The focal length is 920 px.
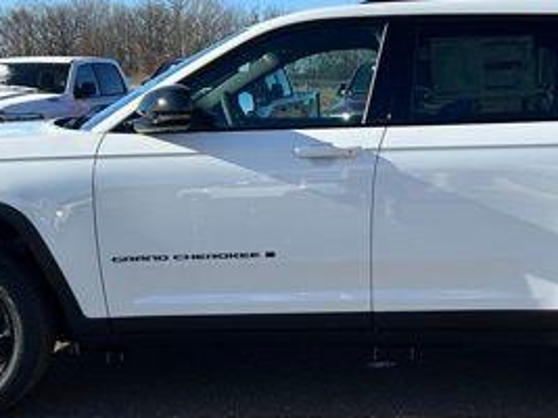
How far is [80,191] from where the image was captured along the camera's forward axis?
13.6ft

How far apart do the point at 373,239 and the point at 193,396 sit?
51.0 inches

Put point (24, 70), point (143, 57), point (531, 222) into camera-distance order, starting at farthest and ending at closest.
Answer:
point (143, 57) → point (24, 70) → point (531, 222)

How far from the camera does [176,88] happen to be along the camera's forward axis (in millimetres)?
4055

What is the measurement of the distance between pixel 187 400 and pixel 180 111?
1473 mm

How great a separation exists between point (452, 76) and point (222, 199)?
1.16m

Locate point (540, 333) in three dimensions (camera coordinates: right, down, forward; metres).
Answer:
(1.19, 0.56, 4.11)

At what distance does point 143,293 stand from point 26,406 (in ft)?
2.97

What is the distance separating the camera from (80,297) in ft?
13.9

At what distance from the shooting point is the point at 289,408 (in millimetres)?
4425

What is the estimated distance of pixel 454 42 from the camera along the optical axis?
4134 millimetres

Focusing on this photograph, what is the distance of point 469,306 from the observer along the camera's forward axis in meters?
4.11

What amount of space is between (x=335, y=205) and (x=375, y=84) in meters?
0.58

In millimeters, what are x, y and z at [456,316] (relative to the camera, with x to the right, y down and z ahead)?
(802, 485, 4114)

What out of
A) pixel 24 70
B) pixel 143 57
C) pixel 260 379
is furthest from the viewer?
pixel 143 57

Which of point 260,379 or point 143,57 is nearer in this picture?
point 260,379

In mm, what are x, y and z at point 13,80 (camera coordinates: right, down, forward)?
(-3723, -1814, 13446)

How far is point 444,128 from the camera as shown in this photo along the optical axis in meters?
4.03

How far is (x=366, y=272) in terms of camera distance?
4104 millimetres

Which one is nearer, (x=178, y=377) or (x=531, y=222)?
(x=531, y=222)

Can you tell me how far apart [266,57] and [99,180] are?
0.93 metres

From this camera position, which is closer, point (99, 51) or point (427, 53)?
point (427, 53)

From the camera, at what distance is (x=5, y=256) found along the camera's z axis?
14.1 ft
